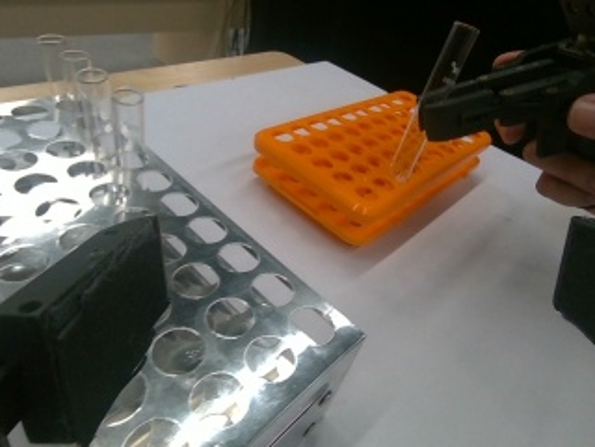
how far away is the point at (160, 88) from the tube at (454, 56)
In centimetres, please. ~38.9 centimetres
Distance of the tube at (454, 56) from the lens (centimetres)? ~23.0 centimetres
Work out how far the point at (147, 123) is from the camera's viewpoint. In centimetres, please. ~40.3 centimetres
Depth-wise, which is further back, the point at (571, 345) or the point at (158, 265)? The point at (571, 345)
